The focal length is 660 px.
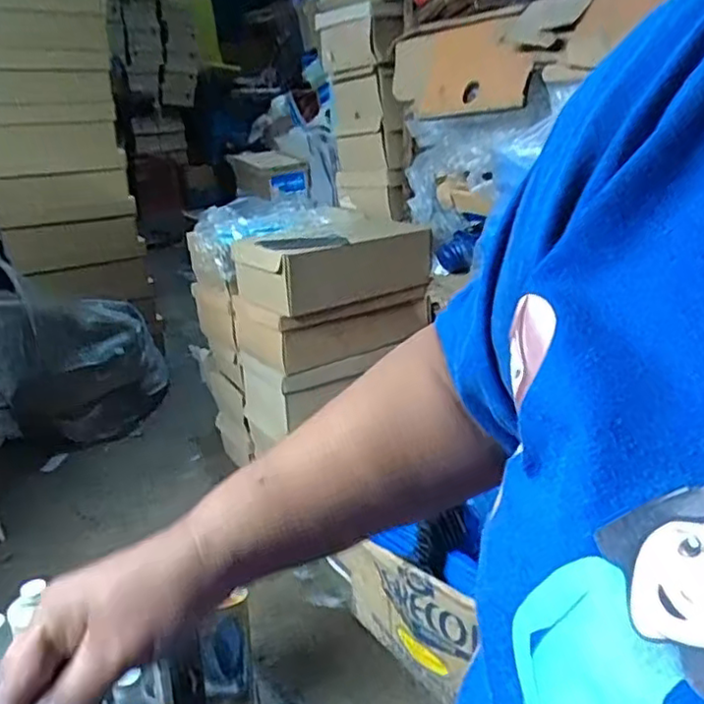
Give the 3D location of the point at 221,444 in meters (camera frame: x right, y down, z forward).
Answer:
(-0.284, 0.203, 1.449)

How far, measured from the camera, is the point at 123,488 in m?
1.372

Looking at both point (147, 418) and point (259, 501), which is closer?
point (259, 501)

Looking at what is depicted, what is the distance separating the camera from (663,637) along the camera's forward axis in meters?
0.145

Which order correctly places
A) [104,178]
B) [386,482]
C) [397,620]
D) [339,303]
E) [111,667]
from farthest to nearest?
[104,178] > [339,303] > [397,620] > [386,482] > [111,667]

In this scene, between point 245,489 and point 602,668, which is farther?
point 245,489

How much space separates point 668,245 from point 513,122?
2.725 ft

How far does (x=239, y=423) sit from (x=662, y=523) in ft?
3.896

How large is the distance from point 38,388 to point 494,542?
148.2 cm

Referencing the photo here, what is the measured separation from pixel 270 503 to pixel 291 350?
0.743m

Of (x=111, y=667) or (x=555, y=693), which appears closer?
(x=555, y=693)

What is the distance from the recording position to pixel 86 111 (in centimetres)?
167.8

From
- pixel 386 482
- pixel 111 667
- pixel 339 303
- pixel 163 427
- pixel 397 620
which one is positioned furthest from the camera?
pixel 163 427

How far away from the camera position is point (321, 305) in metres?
1.080

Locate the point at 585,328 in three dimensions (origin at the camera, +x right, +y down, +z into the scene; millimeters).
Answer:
(71, -7, 201)

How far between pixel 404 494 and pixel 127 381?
1.325m

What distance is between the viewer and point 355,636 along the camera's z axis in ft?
3.243

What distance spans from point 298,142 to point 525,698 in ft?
7.700

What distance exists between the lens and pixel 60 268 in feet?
5.593

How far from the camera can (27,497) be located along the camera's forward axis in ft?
4.302

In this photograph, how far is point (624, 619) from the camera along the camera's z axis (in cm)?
15.1

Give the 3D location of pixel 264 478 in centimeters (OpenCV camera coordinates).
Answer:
(-4.6, 6.7, 35.1)

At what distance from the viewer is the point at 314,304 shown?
1.071 metres
